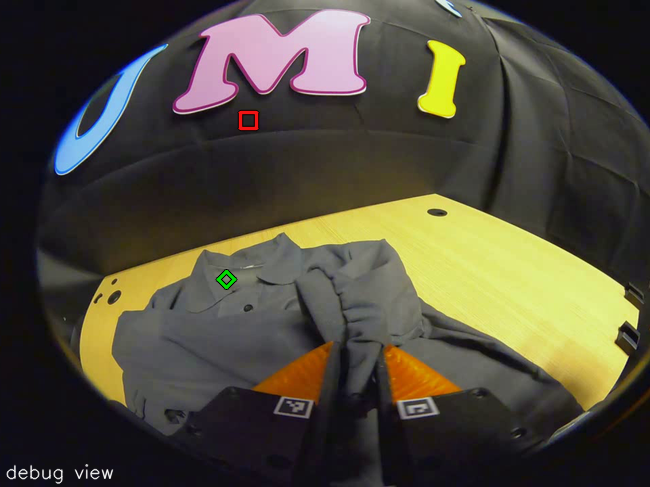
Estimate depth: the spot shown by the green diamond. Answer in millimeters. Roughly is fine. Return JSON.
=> {"result_mm": 335}
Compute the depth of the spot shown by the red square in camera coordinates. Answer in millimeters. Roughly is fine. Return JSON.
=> {"result_mm": 311}
